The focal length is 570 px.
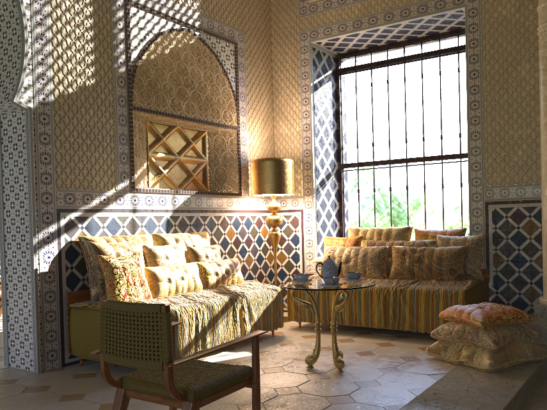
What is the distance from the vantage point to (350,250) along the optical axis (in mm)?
9119

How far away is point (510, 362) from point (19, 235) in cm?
588

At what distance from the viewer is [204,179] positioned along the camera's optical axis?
9648mm

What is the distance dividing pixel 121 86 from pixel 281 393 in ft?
15.5

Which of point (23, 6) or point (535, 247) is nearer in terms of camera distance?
point (23, 6)

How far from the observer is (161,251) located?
7691 mm

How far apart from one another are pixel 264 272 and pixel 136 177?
11.0 feet

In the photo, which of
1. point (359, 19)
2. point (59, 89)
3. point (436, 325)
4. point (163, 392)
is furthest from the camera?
point (359, 19)

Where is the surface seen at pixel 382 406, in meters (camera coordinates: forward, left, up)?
(5.05, -1.00, -1.84)

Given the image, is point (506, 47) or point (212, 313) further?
point (506, 47)

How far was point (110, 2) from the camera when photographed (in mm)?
7849

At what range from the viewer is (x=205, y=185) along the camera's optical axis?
31.6 ft

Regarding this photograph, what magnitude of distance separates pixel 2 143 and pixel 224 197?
3.58m

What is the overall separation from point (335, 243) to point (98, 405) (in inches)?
202

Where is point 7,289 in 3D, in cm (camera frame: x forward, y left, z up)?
(703, 326, -104)

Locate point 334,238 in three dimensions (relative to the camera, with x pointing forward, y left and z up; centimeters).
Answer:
(968, -105, -57)

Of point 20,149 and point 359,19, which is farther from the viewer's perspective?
point 359,19

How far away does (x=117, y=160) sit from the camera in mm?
7791

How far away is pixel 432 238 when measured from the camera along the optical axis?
29.0 ft

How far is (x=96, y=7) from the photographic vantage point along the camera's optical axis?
765 cm

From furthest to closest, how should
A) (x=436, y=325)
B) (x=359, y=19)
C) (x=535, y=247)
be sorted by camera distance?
1. (x=359, y=19)
2. (x=535, y=247)
3. (x=436, y=325)

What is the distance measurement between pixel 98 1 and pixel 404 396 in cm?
619

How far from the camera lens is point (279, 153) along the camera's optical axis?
10814mm
